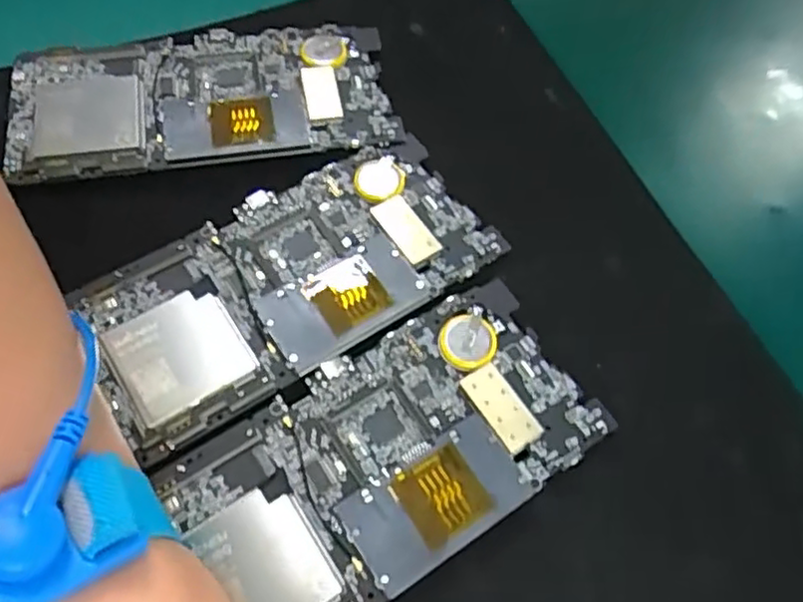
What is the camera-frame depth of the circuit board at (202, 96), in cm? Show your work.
Opposite edges: (7, 119), (378, 78)
Physical size across the line of sight ≈ 15.5 cm
Size in pixels = √((378 - 7)² + (119 - 78)²) = 373 px
Focal length ≈ 680 px
Distance = focal length × physical size / size in pixels = 680 × 15.5 / 373 = 28.3 cm
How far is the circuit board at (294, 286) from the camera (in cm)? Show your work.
Opposite edges: (102, 386), (448, 193)
Physical size across the line of sight ≈ 14.5 cm
Size in pixels = √((448 - 102)² + (386 - 193)²) = 396 px
Distance = focal length × physical size / size in pixels = 680 × 14.5 / 396 = 24.9 cm
